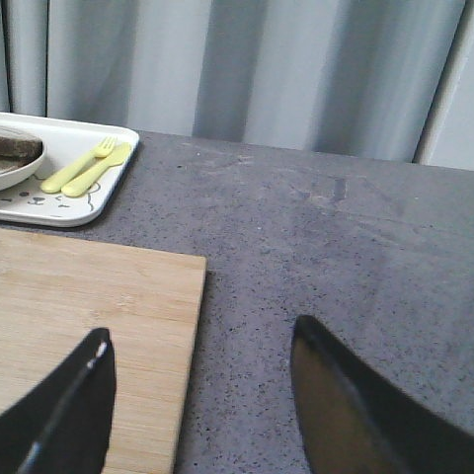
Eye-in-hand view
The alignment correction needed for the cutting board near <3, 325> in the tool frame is 13 centimeters left and 10 centimeters down.
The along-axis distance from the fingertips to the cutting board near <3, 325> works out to 18 centimeters.
